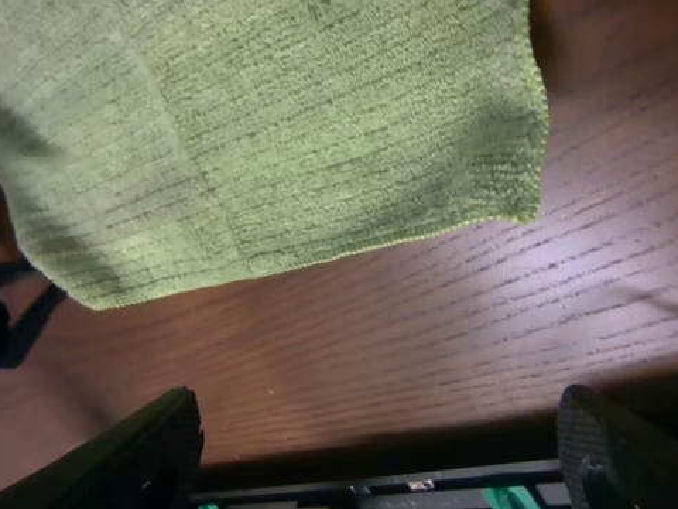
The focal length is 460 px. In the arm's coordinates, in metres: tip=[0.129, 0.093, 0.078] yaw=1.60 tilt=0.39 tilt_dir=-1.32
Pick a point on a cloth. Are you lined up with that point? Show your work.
Cloth: pixel (230, 140)
Where the gripper would land: (469, 231)
Gap right in the image ≈ -0.101 m
Gap up in the image ≈ 0.024 m
Image right, in the arm's axes = (cos(yaw), sin(yaw)) = (cos(1.60), sin(1.60)) = (-0.029, 1.000)
Image up, in the arm's axes = (-sin(yaw), cos(yaw)) = (-1.000, -0.029)
Move = gap right × image right + gap up × image up = -0.101 × (-0.029, 1.000) + 0.024 × (-1.000, -0.029) = (-0.021, -0.102) m
Goal = tip + move = (0.129, 0.093) + (-0.021, -0.102) = (0.108, -0.009) m
Length of the move = √((-0.021)² + (-0.102)²) = 0.104 m
Lined up (within 0.02 m)? 0.104 ≥ 0.02, so no
